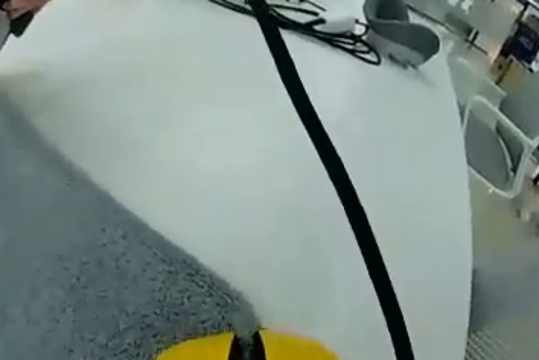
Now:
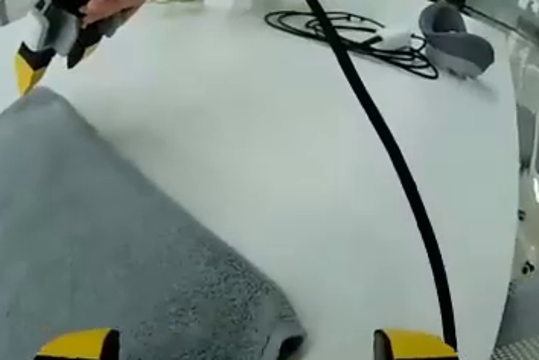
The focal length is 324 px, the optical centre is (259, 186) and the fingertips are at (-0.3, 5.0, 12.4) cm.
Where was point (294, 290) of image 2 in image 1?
[247, 291]
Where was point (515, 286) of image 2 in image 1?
[477, 277]
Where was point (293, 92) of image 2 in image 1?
[236, 70]
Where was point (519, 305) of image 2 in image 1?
[490, 295]
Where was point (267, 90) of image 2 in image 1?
[208, 67]
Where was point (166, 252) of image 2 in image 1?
[109, 261]
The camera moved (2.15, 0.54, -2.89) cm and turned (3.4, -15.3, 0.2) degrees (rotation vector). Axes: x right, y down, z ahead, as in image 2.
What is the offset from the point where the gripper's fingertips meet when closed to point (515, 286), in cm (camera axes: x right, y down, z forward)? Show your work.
In image 1: (477, 277)
Lens distortion: too large to triangulate
Depth by eye ≈ 16.6 cm
Right of the camera ≈ 18.1 cm
Down from the camera ≈ 7.0 cm
Offset = (right, down, depth) - fingertips = (18.1, 7.0, 16.6) - (-0.3, 5.0, 12.4) = (18.4, 2.0, 4.2) cm
Between the fingers? no
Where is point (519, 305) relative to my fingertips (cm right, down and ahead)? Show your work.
In image 1: (490, 295)
Lens distortion: too large to triangulate
Depth by eye ≈ 15.2 cm
Right of the camera ≈ 17.5 cm
Down from the camera ≈ 8.0 cm
Offset = (right, down, depth) - fingertips = (17.5, 8.0, 15.2) - (-0.3, 5.0, 12.4) = (17.8, 3.0, 2.8) cm
Between the fingers? no
